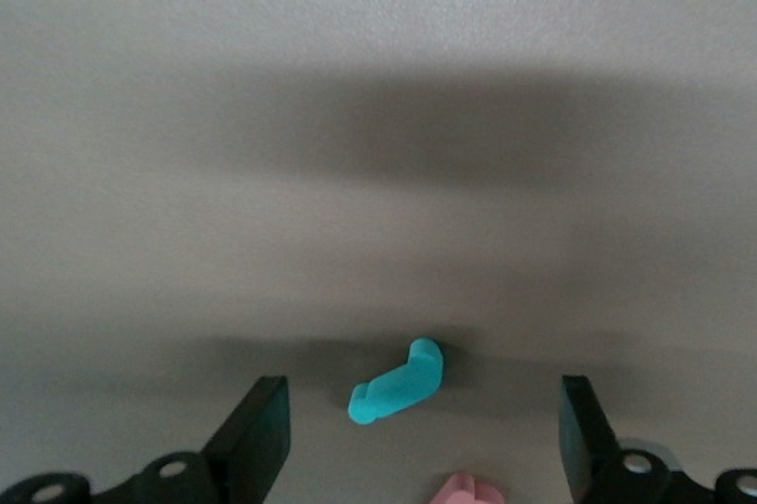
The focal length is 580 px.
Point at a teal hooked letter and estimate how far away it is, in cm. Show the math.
Location: (396, 382)
Opposite edges: (355, 422), (442, 353)
Size in the image = √((442 - 355)² + (422 - 353)²) = 111 px
Real size ≈ 3.4 cm
Distance = focal length · real size / size in the image = 580 · 3.4 / 111 = 17.8 cm
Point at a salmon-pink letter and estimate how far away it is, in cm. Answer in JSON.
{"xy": [463, 501], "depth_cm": 18.4}
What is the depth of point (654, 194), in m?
0.164
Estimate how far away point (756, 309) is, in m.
0.175
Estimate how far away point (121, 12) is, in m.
0.150
